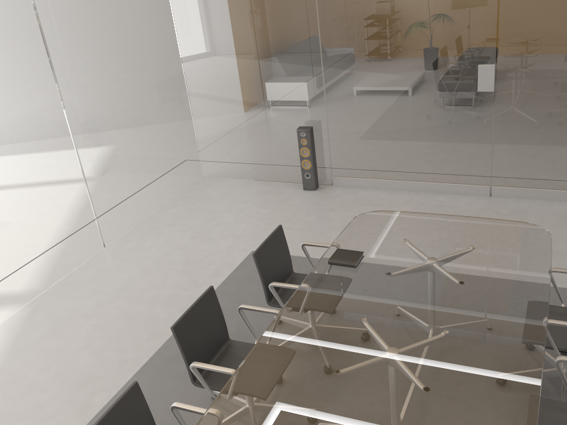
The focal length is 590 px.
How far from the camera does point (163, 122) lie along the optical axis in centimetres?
661

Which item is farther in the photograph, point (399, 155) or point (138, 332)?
point (399, 155)

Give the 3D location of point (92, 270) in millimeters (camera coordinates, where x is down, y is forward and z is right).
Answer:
(533, 5539, -1758)

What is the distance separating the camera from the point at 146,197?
6.45 meters

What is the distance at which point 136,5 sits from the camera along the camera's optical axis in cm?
609

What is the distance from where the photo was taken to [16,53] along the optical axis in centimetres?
485

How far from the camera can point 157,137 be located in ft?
21.5

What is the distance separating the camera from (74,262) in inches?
219

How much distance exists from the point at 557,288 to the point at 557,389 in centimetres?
60

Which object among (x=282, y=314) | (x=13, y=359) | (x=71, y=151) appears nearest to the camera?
(x=282, y=314)

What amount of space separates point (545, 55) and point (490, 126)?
80cm

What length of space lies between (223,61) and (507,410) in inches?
201

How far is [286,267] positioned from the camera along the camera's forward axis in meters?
4.12

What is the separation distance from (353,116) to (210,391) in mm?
3798

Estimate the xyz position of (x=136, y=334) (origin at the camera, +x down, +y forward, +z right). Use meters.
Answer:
(0.92, 4.52, -1.11)

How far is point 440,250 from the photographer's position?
12.0 ft

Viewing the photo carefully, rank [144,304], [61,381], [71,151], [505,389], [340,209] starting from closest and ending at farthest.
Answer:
1. [505,389]
2. [61,381]
3. [144,304]
4. [71,151]
5. [340,209]

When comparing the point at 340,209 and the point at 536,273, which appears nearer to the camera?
the point at 536,273

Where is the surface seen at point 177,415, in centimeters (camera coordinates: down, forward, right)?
(98, 284, -51)

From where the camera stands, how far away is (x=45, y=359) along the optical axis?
4.37 meters

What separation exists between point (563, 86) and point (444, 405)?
381 cm

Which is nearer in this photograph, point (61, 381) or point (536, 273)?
point (536, 273)

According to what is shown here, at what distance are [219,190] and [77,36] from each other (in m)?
2.29
